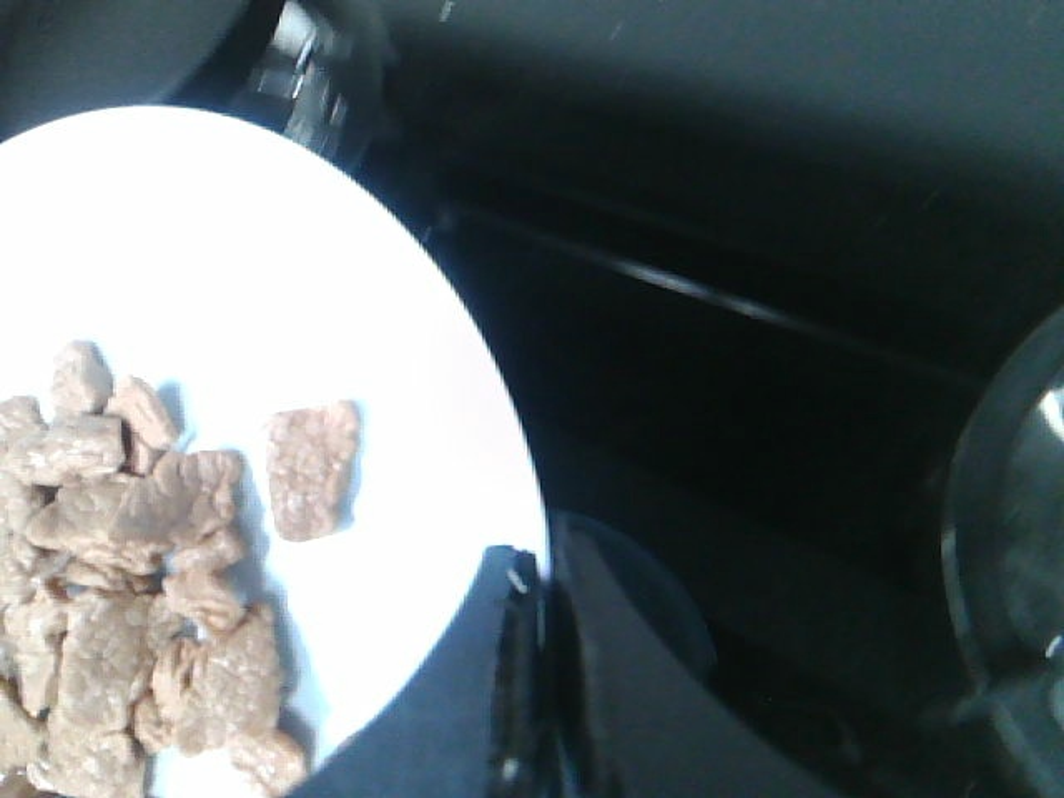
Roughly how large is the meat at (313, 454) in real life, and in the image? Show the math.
True span ≈ 2.2 cm
Opposite edges: (313, 409), (313, 537)
Apparent span = 537 − 409 = 128 px
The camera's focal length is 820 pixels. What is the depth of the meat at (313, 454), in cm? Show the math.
Distance from the camera = focal length × true span / apparent span = 820 × 2.2 / 128 = 14.1 cm
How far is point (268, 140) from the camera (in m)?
0.13
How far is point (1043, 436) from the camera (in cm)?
22.6
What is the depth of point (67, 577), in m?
0.14
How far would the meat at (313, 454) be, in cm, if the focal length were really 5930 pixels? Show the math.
Distance from the camera = focal length × true span / apparent span = 5930 × 2.2 / 128 = 101.9 cm
